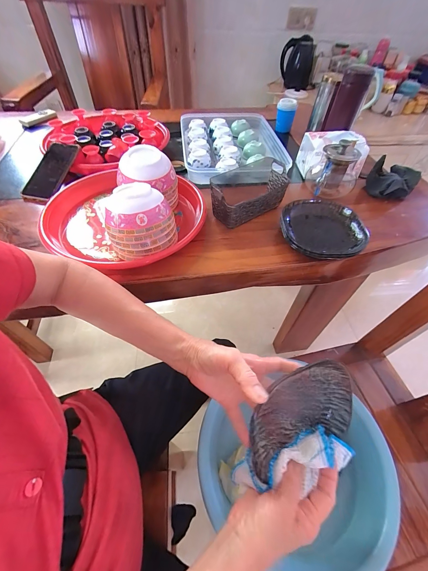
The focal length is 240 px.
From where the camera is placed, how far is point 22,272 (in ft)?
0.84

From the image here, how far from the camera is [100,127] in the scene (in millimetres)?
688

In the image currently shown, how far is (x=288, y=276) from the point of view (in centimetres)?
43.8

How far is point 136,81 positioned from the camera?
166.9 centimetres

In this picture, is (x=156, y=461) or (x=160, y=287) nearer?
(x=160, y=287)

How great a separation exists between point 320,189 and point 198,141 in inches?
13.52

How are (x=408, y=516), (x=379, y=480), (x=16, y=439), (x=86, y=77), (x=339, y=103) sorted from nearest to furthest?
(x=16, y=439) → (x=379, y=480) → (x=408, y=516) → (x=339, y=103) → (x=86, y=77)

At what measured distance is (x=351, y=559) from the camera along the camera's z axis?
1.107ft

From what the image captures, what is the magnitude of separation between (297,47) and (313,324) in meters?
2.27

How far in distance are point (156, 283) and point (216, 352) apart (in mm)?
182

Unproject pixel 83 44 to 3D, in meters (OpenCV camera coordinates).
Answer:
(-0.824, -1.520, 1.526)

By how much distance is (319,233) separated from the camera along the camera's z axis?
1.477 ft

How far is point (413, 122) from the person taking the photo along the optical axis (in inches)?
65.32

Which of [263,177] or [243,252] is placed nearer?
[243,252]

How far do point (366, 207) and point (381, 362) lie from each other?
399mm

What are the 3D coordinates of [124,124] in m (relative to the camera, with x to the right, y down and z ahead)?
(-0.254, -0.455, 0.683)

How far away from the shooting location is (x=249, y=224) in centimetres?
48.0

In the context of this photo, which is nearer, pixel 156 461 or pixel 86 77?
pixel 156 461

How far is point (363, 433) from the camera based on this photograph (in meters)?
0.43

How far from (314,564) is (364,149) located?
776mm

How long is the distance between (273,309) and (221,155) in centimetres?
76.9

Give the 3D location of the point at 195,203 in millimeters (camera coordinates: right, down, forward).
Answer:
(-39, -173, 511)

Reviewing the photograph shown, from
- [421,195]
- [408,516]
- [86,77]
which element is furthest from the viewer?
[86,77]
